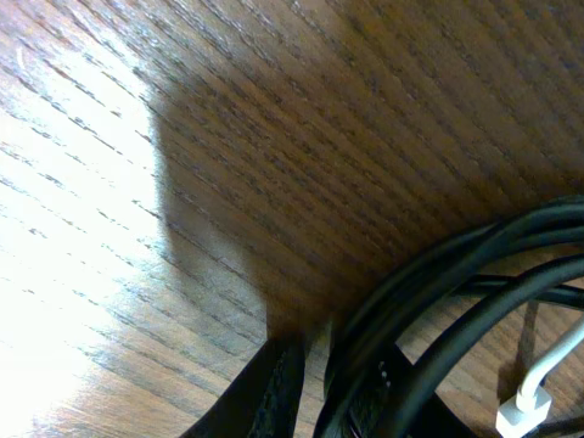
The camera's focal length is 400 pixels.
Find the left/right offset of the white plug at x=517, y=420 relative to the tips of the gripper. (in meters) Answer: 0.054 m to the right
From where this photo was taken, how far away is the white plug at x=517, y=420 (meters)? Answer: 0.109 m
